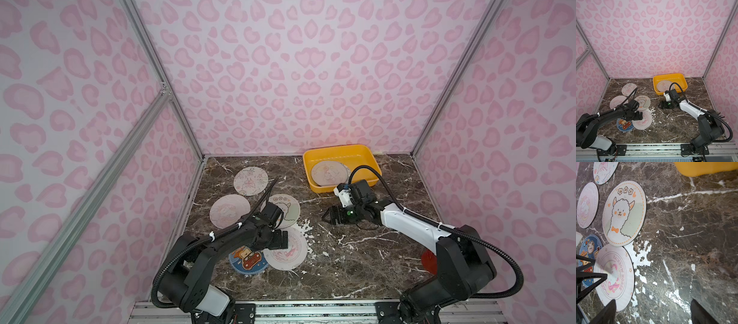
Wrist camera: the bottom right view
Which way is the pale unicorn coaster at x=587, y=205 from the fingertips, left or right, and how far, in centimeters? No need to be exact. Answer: Left by 27cm.
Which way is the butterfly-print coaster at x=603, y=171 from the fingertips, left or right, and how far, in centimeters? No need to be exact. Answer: Left by 18cm.
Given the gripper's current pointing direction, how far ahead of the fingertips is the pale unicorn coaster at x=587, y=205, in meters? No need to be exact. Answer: Approx. 0.33m.
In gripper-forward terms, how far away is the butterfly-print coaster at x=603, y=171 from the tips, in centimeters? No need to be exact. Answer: Approx. 34cm.
